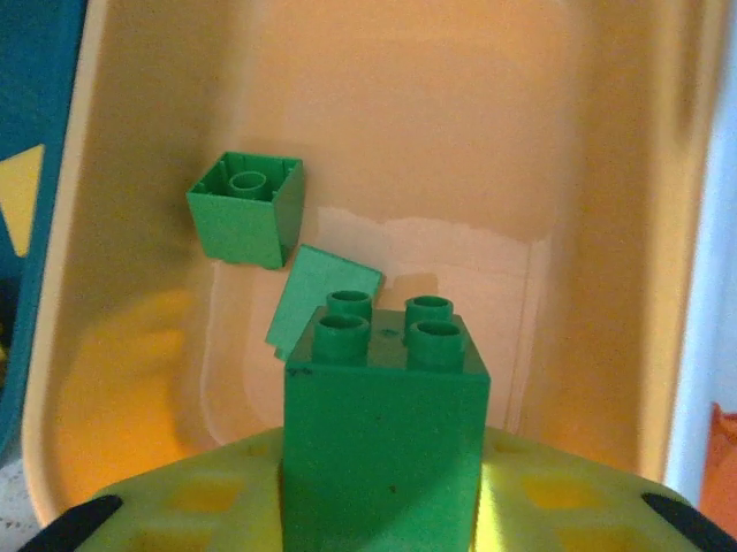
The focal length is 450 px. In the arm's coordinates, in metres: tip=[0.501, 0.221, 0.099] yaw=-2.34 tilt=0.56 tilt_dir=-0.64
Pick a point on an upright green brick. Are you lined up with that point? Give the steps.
Upright green brick: pixel (386, 437)
Where the gripper would land: (376, 447)
Error right in the picture ≈ 0.003 m
Error up in the picture ≈ 0.007 m
Picture right, in the arm's axes = (cos(yaw), sin(yaw)) = (cos(-2.34), sin(-2.34)) = (-0.696, -0.718)
Picture up, in the arm's axes = (-sin(yaw), cos(yaw)) = (0.718, -0.696)
Move = error right · picture right + error up · picture up = 0.003 · (-0.696, -0.718) + 0.007 · (0.718, -0.696) = (0.003, -0.007) m
Target = tip + move = (0.501, 0.221) + (0.003, -0.007) = (0.504, 0.214) m
Length of the move = √(0.003² + (-0.007)²) = 0.008 m
Lined up (within 0.02 m)? 0.008 < 0.02, so yes
